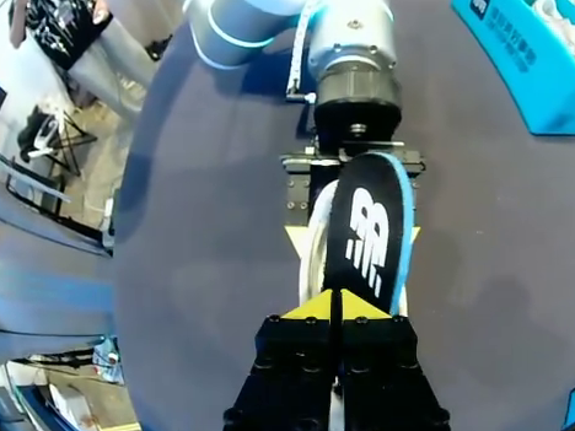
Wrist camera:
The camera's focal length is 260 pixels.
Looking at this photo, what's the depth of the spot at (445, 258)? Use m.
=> I'd say 0.234 metres.
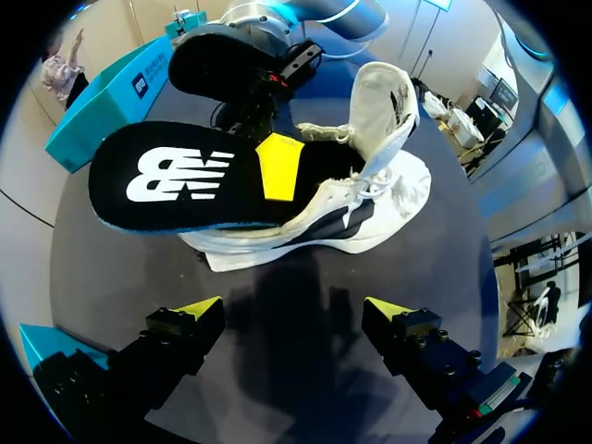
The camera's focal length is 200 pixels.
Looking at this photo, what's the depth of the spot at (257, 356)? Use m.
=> I'd say 0.172 metres.
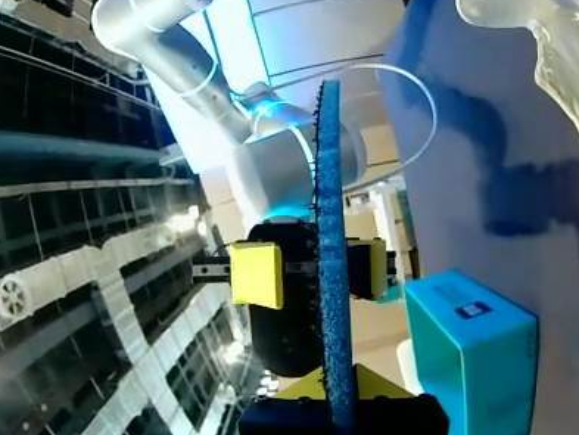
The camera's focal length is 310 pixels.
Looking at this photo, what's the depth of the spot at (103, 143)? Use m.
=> I'd say 4.552 metres.
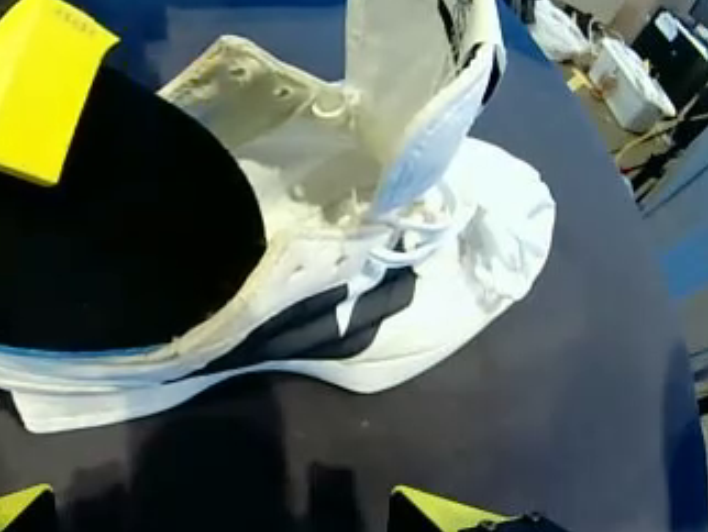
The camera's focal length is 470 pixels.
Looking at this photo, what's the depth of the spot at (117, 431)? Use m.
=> I'd say 0.173 metres.
